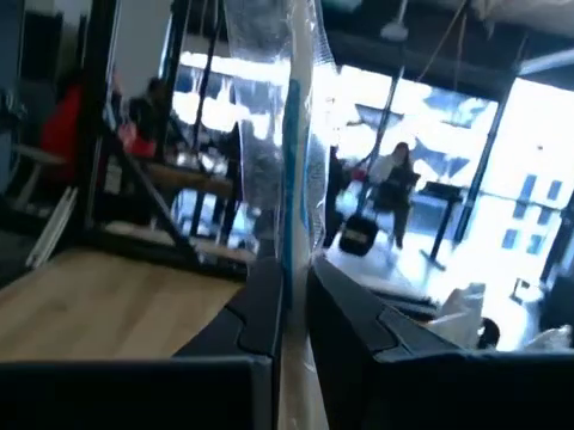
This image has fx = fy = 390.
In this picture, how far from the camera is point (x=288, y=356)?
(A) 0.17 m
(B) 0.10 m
B
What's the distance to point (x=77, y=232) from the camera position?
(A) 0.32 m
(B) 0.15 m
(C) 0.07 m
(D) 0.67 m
D
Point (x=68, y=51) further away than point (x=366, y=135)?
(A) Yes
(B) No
B
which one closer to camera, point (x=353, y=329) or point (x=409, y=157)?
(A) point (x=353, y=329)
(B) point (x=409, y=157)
A
